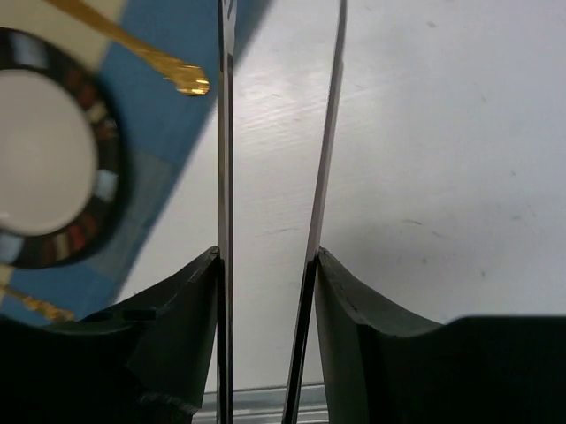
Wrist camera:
distance camera the spot at pixel (243, 279)
Roughly is fine.

34 centimetres

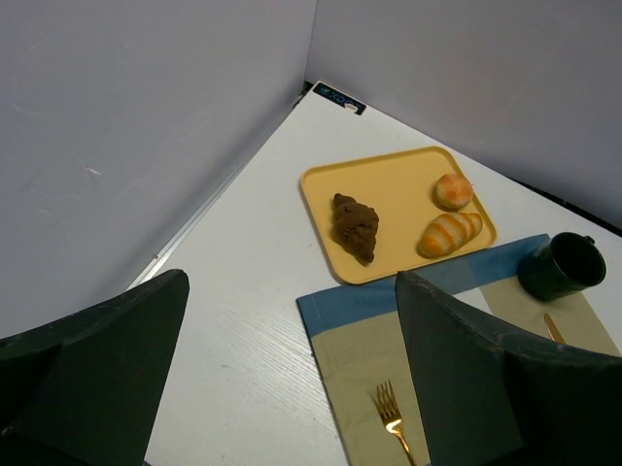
distance camera the spot at pixel (328, 136)
Roughly is fine.

72 centimetres

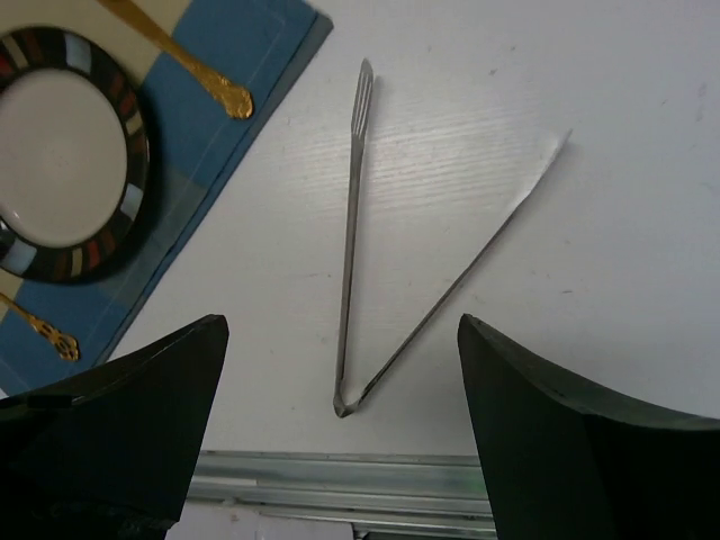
distance camera the spot at pixel (189, 246)
Roughly is fine.

39 centimetres

